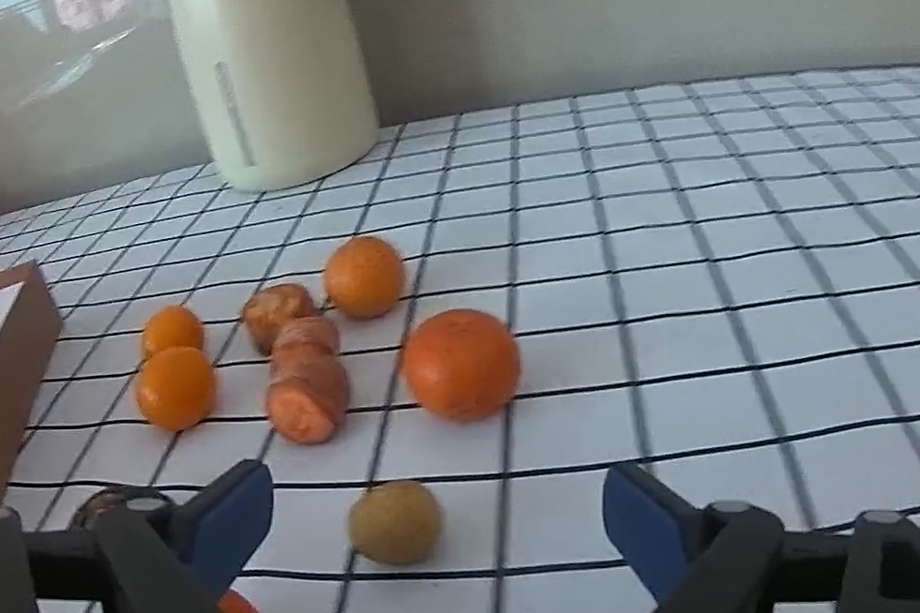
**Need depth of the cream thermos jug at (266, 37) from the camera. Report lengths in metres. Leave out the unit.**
0.440

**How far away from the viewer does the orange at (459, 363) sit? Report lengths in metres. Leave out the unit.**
0.237

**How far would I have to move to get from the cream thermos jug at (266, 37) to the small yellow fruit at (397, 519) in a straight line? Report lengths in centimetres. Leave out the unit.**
36.2

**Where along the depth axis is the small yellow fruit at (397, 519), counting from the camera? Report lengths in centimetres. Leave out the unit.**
19.4

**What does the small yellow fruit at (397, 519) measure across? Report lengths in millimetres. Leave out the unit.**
28

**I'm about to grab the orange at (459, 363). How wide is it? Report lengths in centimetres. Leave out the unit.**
4.1

